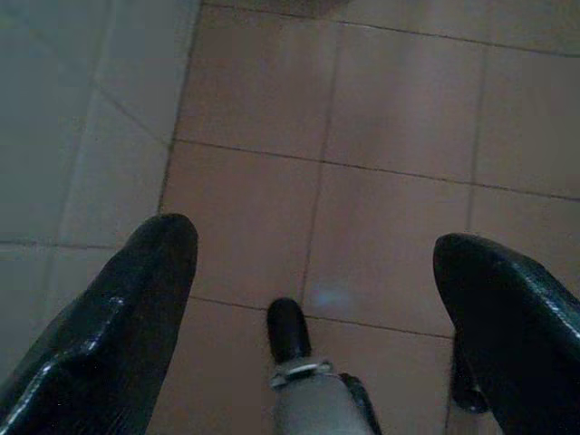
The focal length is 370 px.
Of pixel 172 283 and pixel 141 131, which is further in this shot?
pixel 141 131

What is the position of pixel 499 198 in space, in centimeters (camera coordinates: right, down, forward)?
(38.4, -3.4, 67.8)

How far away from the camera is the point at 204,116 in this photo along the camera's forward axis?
69.7cm

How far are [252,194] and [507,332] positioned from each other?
628 millimetres

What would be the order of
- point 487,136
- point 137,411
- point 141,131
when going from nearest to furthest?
point 137,411
point 141,131
point 487,136

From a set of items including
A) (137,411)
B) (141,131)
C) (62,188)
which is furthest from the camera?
(141,131)

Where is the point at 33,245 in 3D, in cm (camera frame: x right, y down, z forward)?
(-26.5, 2.9, 37.9)

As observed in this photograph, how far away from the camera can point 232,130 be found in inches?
27.39

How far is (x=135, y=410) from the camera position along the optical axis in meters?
0.068

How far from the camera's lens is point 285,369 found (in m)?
0.325

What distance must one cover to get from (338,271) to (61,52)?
508mm

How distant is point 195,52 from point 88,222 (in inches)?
16.20

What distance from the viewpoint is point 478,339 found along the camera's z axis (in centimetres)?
8.1

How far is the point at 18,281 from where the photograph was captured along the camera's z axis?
36.9 centimetres

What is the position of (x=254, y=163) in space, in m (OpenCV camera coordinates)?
(-0.070, -0.100, 0.691)

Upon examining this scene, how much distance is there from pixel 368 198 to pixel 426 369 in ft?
1.039

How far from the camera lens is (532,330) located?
0.064 meters

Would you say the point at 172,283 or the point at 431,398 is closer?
the point at 172,283

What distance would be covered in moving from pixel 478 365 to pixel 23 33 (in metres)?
0.418

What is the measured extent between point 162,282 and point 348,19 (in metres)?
0.762

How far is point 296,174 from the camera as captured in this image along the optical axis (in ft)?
2.259

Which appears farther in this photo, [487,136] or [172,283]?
[487,136]

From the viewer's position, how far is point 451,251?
0.092 m
